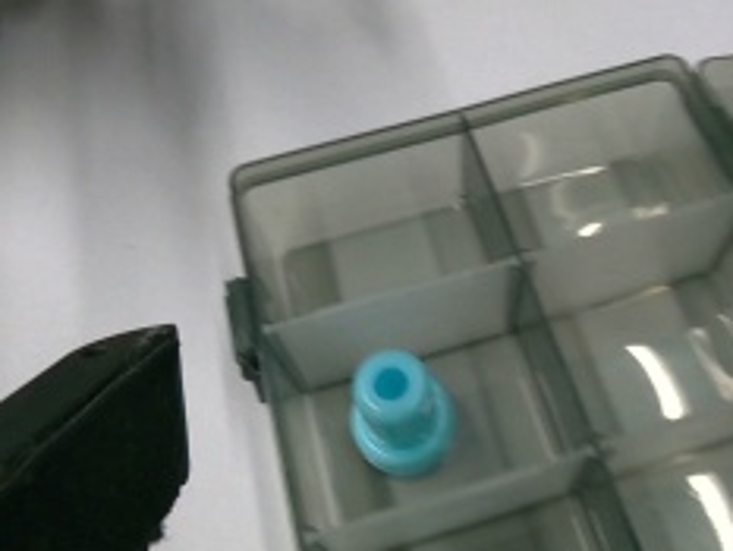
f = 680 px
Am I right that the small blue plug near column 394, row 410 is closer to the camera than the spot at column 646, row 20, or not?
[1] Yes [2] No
1
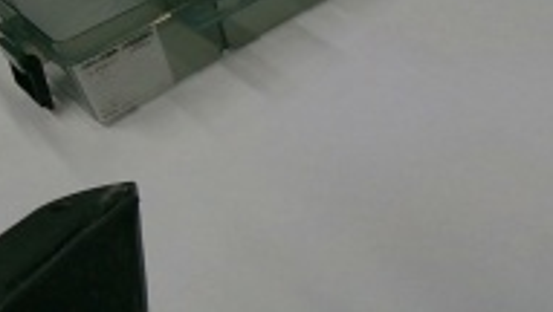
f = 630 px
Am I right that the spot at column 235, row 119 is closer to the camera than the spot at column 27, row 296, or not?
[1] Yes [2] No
2
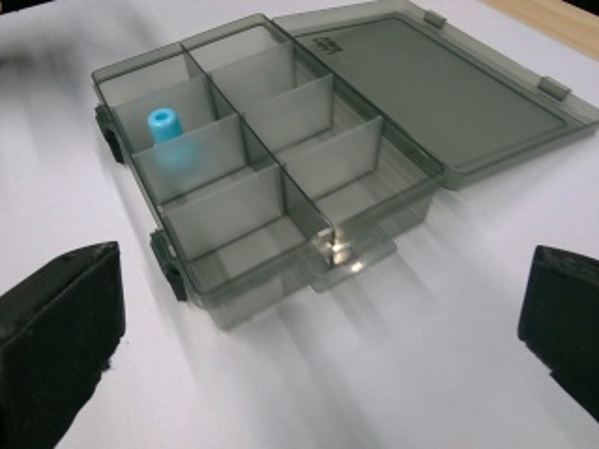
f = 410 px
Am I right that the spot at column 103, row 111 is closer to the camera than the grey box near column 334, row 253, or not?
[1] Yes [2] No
2
